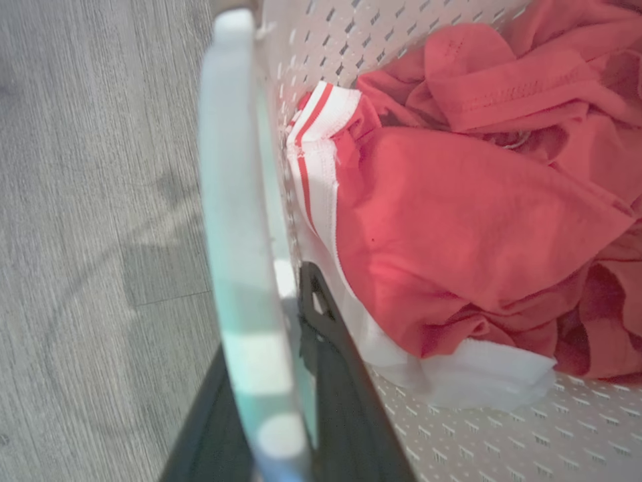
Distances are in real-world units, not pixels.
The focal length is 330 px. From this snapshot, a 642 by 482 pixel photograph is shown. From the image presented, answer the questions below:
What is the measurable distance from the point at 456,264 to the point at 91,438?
0.276 metres

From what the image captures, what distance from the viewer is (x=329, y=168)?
0.149 metres

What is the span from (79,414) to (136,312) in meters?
0.088

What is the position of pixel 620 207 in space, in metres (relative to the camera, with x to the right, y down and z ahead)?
(0.139, -0.015, 0.156)

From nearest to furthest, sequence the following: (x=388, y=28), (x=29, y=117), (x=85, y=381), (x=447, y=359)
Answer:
(x=388, y=28), (x=447, y=359), (x=29, y=117), (x=85, y=381)

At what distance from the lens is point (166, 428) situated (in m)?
0.232

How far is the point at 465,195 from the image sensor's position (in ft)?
0.521

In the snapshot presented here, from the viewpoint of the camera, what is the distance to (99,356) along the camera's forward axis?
0.727ft

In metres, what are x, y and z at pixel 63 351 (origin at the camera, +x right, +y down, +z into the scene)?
(-0.183, 0.079, 0.218)

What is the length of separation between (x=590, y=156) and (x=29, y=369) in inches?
14.68

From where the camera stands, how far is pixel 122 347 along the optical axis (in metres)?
0.223

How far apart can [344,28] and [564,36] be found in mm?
107

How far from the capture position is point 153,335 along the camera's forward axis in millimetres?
225

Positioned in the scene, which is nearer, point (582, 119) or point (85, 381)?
point (582, 119)

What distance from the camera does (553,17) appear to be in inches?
6.20

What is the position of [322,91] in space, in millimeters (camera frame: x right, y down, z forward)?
(1, -72, 155)

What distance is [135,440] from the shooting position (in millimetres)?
230

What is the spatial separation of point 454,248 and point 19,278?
28.0 cm

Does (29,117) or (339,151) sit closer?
(339,151)

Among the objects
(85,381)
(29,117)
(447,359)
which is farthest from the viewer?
(85,381)

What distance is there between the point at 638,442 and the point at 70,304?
1.083ft

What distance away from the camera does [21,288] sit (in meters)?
0.211

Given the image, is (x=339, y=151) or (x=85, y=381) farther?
(x=85, y=381)
